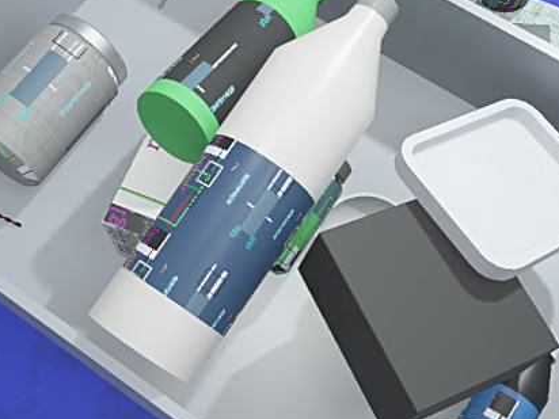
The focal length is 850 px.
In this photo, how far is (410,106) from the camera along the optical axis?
2.593 ft

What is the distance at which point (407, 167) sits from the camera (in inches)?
24.29

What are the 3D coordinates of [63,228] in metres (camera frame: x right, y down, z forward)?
(-0.190, 0.017, 0.744)

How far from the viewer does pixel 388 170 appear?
0.765 m

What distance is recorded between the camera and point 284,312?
0.713 m

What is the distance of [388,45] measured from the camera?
0.794 m

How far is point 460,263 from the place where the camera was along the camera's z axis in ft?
1.990

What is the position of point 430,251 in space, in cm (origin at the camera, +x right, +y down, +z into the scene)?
(10.7, 3.0, 60.6)

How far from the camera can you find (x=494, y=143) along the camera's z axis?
2.215 feet

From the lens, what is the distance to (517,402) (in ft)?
2.079

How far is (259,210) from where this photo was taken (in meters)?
0.573
